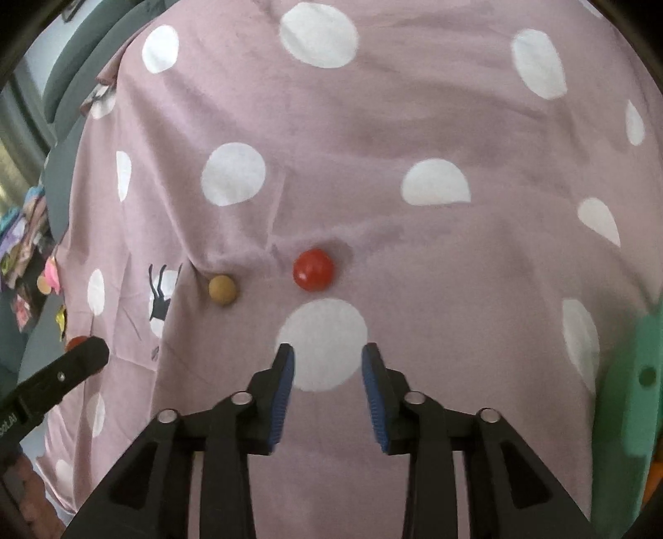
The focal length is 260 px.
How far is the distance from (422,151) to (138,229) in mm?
308

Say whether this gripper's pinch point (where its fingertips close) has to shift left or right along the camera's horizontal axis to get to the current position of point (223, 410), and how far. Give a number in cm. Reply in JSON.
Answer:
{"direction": "left", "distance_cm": 3.5}

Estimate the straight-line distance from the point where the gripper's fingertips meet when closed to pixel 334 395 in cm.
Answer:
3.9

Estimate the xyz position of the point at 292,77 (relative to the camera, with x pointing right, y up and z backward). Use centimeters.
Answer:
(-3.2, 17.4, -16.2)

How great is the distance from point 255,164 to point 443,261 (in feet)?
0.616

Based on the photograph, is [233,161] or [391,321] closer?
[391,321]

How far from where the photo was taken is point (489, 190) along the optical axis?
0.641 feet

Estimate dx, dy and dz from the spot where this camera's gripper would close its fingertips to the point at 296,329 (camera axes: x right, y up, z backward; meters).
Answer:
(-0.026, 0.003, -0.055)

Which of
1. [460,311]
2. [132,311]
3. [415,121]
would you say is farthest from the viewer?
[132,311]

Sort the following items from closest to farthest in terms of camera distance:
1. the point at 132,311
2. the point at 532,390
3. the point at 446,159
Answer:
the point at 532,390, the point at 446,159, the point at 132,311

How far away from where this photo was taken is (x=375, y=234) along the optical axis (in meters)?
0.183

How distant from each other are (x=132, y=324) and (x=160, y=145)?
0.198 metres

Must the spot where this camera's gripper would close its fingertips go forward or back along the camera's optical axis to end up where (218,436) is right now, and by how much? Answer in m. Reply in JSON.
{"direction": "back", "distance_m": 0.072}

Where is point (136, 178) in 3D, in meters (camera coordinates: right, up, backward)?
(-0.223, 0.121, -0.212)

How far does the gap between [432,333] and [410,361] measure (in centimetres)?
2.4

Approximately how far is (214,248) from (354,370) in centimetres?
15.5

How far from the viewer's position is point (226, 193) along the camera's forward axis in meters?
0.216

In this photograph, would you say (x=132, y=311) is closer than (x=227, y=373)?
No

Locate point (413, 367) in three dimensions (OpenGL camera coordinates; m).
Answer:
(0.051, -0.051, -0.146)

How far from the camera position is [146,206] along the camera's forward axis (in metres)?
0.218

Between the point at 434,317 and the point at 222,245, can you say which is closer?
the point at 434,317

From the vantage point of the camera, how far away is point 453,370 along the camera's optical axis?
0.445 ft

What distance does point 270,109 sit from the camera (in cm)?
18.8

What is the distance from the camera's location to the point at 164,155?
194 millimetres

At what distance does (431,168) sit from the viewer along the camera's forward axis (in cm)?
20.6

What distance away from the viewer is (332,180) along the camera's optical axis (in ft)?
0.721

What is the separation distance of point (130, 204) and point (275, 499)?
0.324 meters
